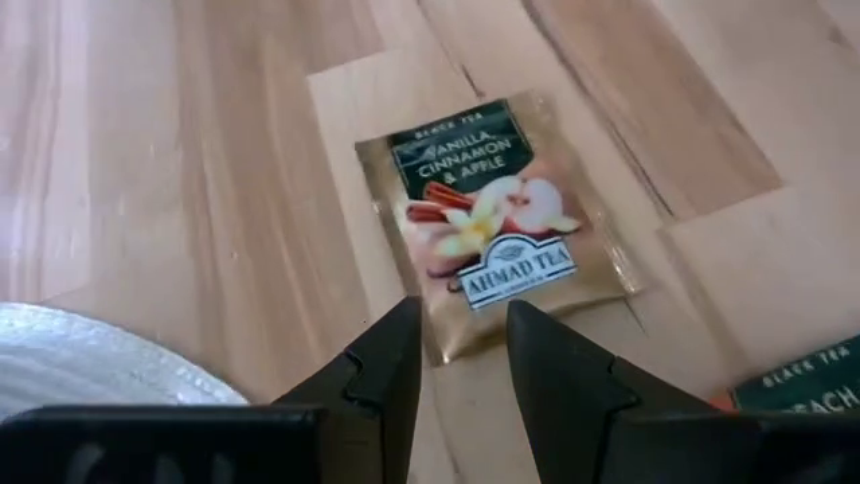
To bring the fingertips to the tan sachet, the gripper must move 0.8 cm to the right, 1.9 cm up and 3.6 cm forward.
